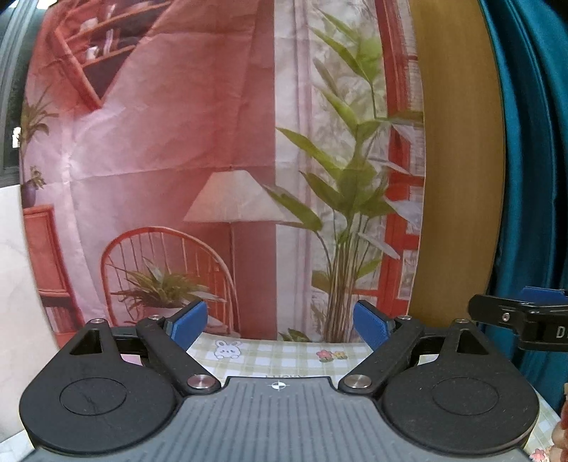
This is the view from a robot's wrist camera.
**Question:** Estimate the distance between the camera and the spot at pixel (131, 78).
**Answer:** Approximately 48.3 cm.

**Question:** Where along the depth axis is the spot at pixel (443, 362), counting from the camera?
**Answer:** Approximately 6.1 cm.

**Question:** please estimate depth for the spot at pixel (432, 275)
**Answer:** Approximately 64.6 cm.

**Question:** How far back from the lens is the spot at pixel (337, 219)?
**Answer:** Approximately 59.5 cm.

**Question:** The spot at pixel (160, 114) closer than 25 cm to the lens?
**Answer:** Nope.

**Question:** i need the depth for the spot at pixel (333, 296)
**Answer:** Approximately 65.8 cm.

